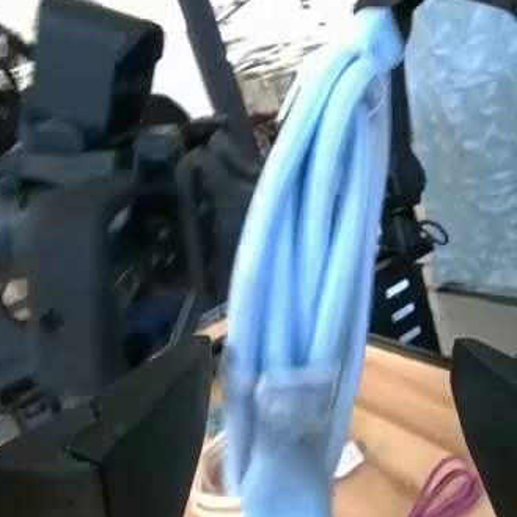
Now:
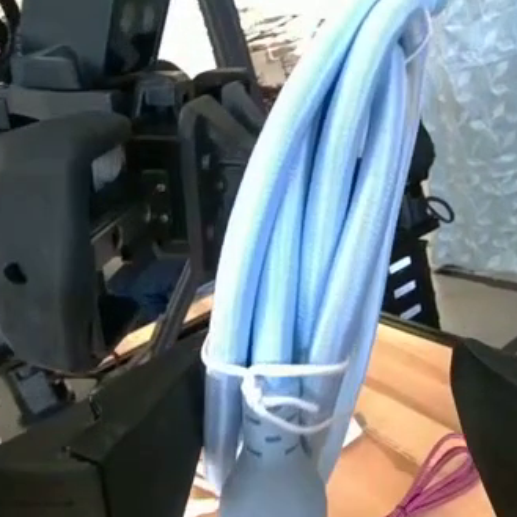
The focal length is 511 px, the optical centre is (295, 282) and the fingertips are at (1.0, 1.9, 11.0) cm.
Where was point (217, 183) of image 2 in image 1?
[213, 226]
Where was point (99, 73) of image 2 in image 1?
[101, 136]
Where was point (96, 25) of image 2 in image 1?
[97, 95]
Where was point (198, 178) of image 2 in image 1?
[197, 223]
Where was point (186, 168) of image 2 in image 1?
[185, 216]
